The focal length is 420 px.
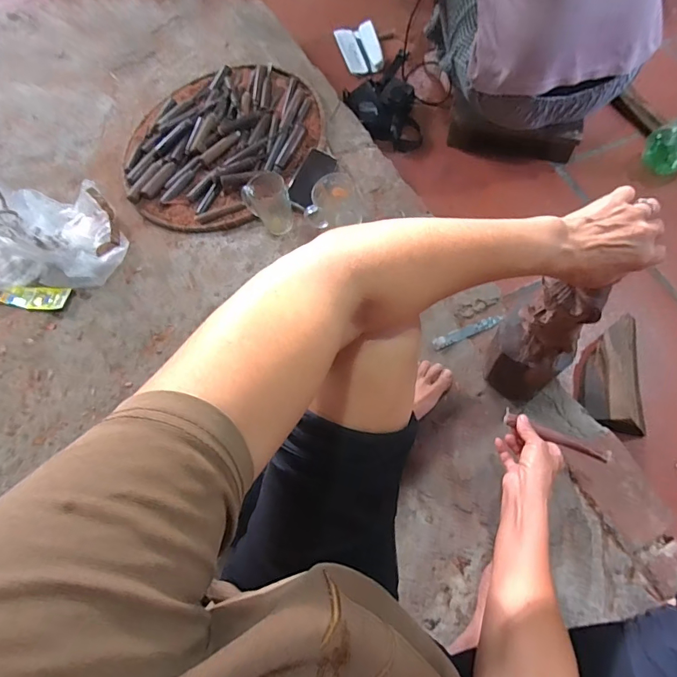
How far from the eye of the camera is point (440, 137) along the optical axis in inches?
41.53

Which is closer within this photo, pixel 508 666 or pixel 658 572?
pixel 508 666

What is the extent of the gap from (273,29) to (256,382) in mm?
1197

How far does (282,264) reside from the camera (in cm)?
26.3

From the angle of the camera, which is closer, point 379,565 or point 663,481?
point 379,565

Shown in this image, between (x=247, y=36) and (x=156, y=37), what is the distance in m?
0.33

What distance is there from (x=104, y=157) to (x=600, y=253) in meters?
1.14

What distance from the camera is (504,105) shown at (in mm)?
852

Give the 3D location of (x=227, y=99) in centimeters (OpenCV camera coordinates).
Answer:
(-27.4, -58.6, 103.4)

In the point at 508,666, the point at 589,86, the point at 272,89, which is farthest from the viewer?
the point at 272,89

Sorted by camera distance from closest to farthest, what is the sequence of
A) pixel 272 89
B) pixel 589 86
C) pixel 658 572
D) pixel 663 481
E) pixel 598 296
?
pixel 598 296
pixel 658 572
pixel 663 481
pixel 589 86
pixel 272 89

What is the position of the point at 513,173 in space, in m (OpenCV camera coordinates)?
(0.421, -0.398, 1.015)

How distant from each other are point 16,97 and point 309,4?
0.88 metres

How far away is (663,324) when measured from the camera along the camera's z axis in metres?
0.80

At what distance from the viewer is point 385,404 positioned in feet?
1.06

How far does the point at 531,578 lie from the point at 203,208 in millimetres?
904

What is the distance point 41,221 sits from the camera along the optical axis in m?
0.93

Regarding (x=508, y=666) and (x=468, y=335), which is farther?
(x=468, y=335)

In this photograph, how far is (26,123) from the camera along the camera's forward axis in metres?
1.09

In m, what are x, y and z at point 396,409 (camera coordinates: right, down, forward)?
(0.046, 0.057, 0.337)

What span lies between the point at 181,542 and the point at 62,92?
1.46 m

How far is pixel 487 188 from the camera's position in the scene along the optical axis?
998 millimetres

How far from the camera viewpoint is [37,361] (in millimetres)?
822
